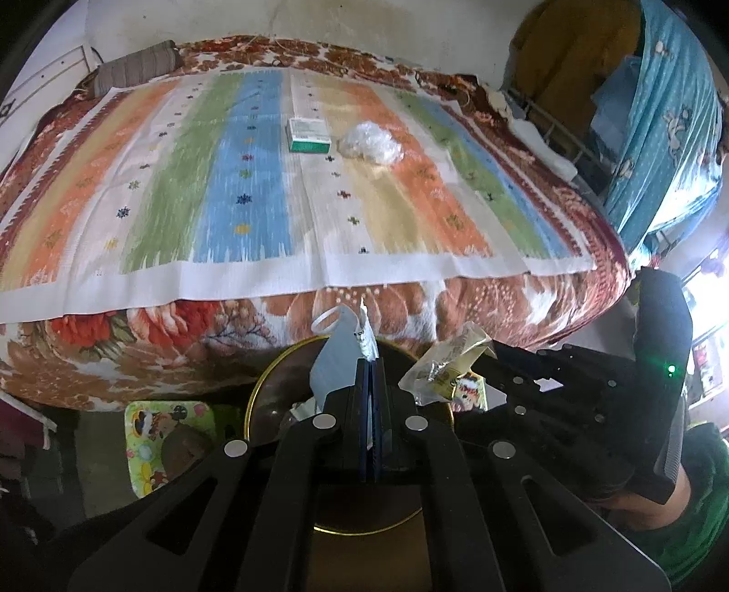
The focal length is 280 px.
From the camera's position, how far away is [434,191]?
0.482 meters

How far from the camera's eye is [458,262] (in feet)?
1.269

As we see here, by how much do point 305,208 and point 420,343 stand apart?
0.246 meters

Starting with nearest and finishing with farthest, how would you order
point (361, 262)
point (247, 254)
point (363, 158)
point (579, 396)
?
1. point (579, 396)
2. point (247, 254)
3. point (361, 262)
4. point (363, 158)

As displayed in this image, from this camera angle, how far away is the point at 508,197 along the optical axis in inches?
22.29

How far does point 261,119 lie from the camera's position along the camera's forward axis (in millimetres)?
463

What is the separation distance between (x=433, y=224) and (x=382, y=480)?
39.9cm

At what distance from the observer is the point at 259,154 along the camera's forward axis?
0.397 metres

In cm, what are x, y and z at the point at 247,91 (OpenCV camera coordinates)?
(-32.3, -55.5, 53.3)

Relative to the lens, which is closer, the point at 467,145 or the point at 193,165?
the point at 193,165

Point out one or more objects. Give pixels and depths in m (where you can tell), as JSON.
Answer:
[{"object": "clear plastic wad", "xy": [371, 141]}, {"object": "round gold-rimmed bin", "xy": [254, 400], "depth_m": 0.266}, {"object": "green-and-white box", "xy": [308, 135], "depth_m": 0.418}]

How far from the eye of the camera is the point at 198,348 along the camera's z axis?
271mm

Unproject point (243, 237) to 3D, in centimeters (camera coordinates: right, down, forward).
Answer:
(-14.8, -7.5, 30.0)

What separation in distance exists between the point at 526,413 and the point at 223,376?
14.50 inches

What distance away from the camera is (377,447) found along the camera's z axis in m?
0.073

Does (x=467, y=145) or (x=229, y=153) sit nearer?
(x=229, y=153)

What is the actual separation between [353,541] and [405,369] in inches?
9.12

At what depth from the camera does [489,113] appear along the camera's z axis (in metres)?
0.968
